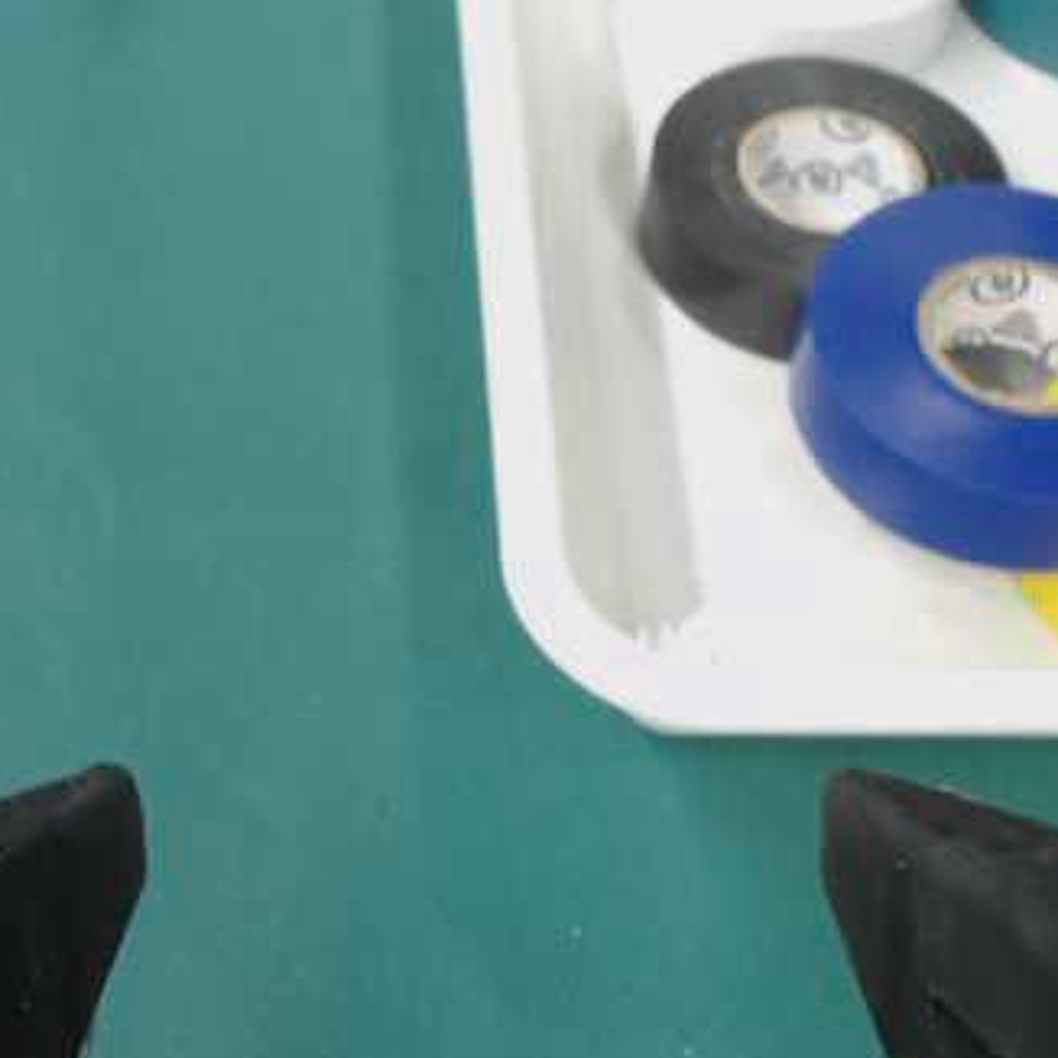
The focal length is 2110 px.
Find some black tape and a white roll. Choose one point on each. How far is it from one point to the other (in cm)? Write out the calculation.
Black tape: pixel (722, 254), depth ≈ 39.6 cm
White roll: pixel (702, 4), depth ≈ 44.9 cm
Gap in the image plane ≈ 6.6 cm
Depth gap = 44.9 − 39.6 = 5.3 cm
Total distance = √(gap in the image plane² + depth gap²) = √(6.6² + 5.3²) = 8.5 cm
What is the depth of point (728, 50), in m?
0.451
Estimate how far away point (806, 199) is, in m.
0.434
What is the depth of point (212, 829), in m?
0.336
